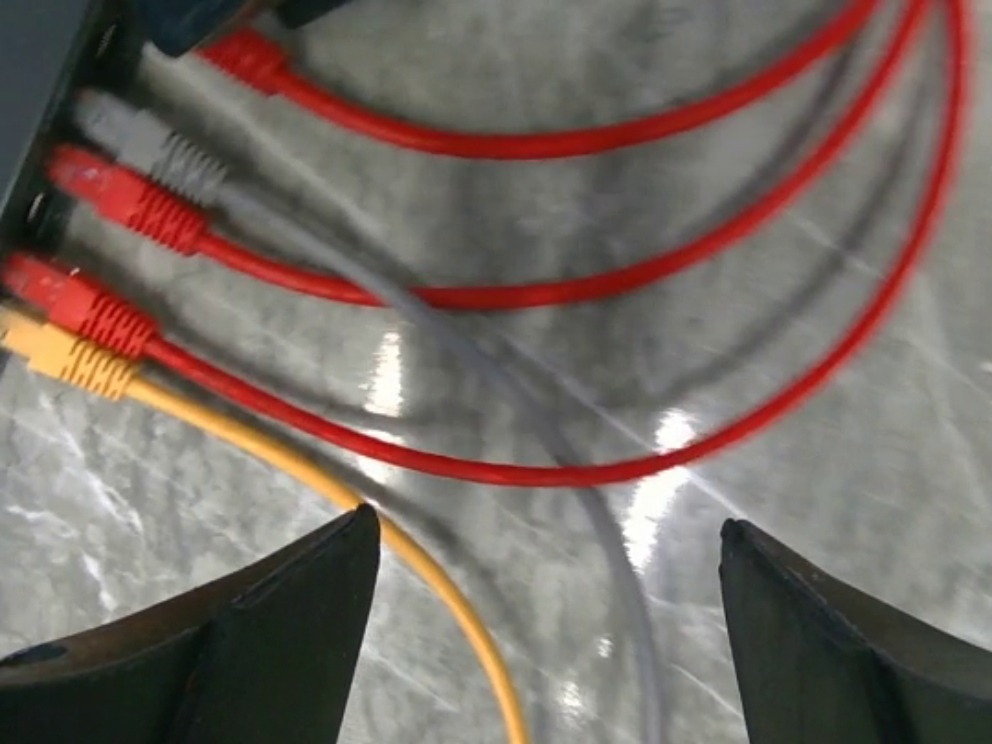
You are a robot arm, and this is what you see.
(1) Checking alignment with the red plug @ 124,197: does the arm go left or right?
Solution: Left.
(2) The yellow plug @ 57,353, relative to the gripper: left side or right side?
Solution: Left.
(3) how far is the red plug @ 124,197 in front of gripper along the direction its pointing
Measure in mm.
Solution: Approximately 71 mm.
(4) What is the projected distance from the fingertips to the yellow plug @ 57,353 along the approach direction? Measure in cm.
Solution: Approximately 4.9 cm.
